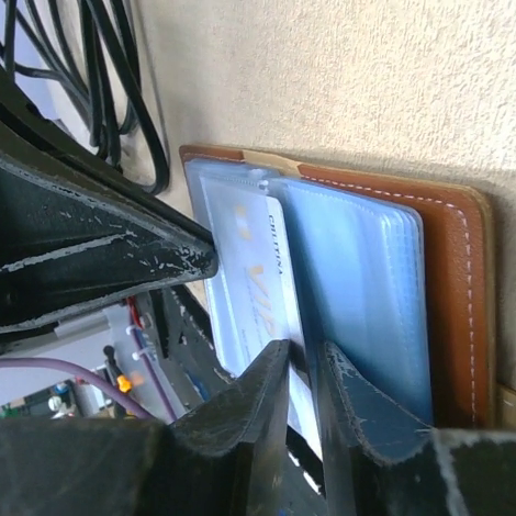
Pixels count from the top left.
hand lateral shift for the white VIP credit card at (x=255, y=302) = 1.6 cm left
the white VIP credit card at (x=255, y=302) forward offset from the gripper tips along the gripper's axis = 2.3 cm
